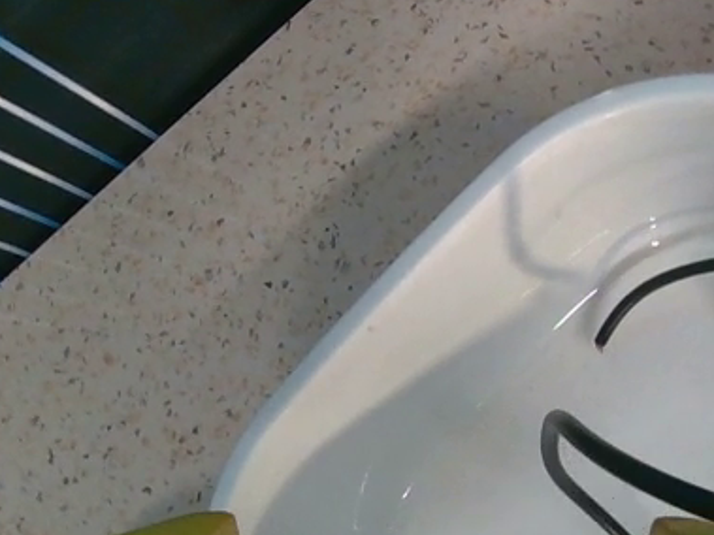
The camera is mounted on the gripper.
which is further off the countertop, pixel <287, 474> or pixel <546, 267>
Pixel <287, 474> is higher.
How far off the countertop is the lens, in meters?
The camera is at 0.19m.
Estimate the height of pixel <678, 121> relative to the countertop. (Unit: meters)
Its height is 0.06m.
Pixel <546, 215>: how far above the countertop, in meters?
It's 0.05m up.
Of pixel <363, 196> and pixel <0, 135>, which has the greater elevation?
Pixel <0, 135> is higher.
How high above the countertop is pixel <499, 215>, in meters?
It's 0.06m up.
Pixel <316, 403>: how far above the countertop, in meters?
Its height is 0.06m.
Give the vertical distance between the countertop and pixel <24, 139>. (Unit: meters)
Its height is 0.03m.
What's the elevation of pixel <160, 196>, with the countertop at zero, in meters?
Its height is 0.00m.
